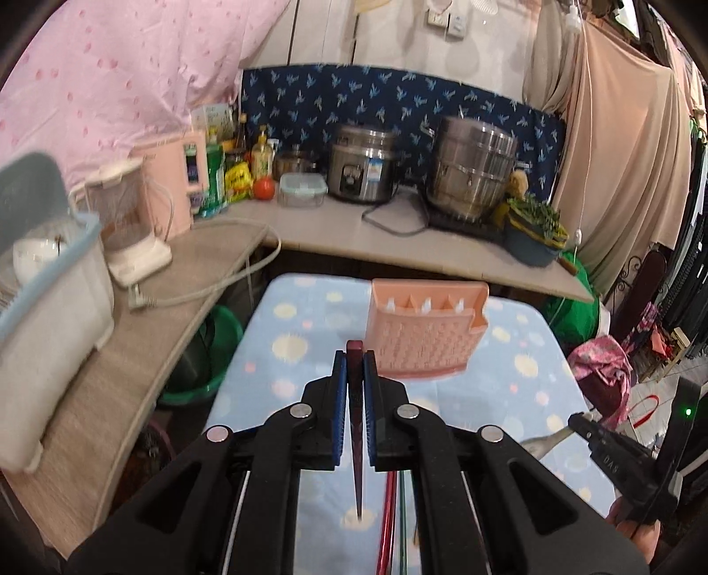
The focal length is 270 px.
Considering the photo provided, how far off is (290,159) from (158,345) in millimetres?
866

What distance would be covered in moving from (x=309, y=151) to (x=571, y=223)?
48.06 inches

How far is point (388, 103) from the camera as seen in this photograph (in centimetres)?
90.6

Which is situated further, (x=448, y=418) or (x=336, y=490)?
(x=448, y=418)

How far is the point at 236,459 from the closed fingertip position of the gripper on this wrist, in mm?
81

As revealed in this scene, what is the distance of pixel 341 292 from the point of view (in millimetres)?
586

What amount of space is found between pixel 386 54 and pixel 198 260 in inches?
43.97

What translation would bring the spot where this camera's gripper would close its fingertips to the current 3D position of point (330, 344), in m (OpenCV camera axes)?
(-0.041, 0.065, 0.334)

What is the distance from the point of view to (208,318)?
0.641 metres

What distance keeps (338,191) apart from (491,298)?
23.09 inches

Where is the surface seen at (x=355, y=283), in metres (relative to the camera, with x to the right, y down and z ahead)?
(0.002, -0.007, 0.615)

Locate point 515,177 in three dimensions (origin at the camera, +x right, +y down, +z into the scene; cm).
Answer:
(58.9, -40.0, 81.2)

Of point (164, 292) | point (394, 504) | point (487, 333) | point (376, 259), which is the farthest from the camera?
point (376, 259)

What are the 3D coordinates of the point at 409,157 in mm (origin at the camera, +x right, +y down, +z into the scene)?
(237, -558, 1061)

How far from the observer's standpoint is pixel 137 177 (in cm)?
38.0

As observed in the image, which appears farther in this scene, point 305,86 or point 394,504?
point 305,86

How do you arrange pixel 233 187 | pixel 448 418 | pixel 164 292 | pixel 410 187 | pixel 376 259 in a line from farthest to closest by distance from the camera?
1. pixel 410 187
2. pixel 233 187
3. pixel 376 259
4. pixel 164 292
5. pixel 448 418

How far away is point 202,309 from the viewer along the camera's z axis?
1.294ft

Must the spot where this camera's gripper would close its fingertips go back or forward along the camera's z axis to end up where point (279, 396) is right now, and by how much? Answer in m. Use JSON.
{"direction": "forward", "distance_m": 0.238}

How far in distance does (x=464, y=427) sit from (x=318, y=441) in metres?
0.371

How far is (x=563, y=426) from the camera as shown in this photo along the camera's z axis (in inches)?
13.10

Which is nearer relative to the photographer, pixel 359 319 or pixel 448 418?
pixel 448 418

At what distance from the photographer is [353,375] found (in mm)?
117

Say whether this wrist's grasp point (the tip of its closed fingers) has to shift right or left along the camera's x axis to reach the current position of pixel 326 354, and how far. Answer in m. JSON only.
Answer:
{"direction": "left", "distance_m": 0.047}

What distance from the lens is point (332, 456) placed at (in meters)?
0.063

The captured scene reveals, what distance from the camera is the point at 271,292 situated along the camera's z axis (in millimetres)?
559

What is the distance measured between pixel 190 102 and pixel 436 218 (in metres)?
0.975
